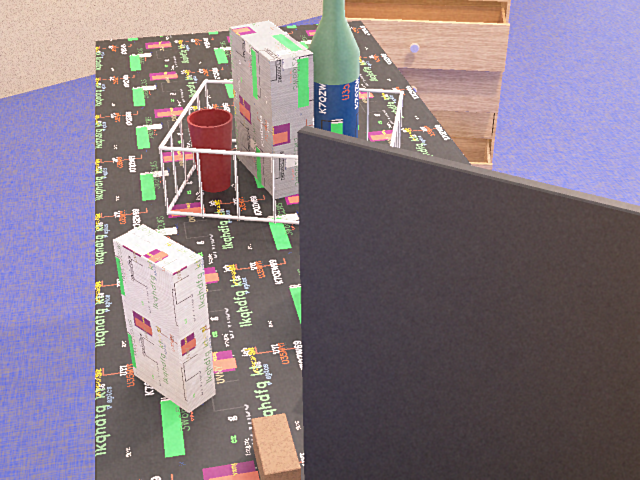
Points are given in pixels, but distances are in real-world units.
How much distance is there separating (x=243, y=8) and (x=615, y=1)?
84.78 inches

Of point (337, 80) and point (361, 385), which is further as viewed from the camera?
point (337, 80)

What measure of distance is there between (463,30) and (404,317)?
210.7 cm

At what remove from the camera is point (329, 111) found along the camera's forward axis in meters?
1.269

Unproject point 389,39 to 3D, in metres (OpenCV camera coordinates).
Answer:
(0.199, -0.575, 2.513)

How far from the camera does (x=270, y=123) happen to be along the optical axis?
121.3 centimetres

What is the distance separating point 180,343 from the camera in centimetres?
85.5

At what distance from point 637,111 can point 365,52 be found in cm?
236.8

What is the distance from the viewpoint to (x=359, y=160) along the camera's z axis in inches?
18.02

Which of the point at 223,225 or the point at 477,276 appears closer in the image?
the point at 477,276

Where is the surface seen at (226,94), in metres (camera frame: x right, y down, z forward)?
(-0.170, -0.265, 1.592)

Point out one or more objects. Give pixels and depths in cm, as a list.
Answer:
- cup (212, 139): 123.6 cm

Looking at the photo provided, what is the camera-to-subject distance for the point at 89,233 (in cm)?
295.6

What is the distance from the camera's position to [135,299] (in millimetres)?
880

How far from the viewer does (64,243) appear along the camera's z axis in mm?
2905

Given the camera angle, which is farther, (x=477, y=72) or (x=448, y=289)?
(x=477, y=72)

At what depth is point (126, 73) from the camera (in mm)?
1678

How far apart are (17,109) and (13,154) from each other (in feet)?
1.436
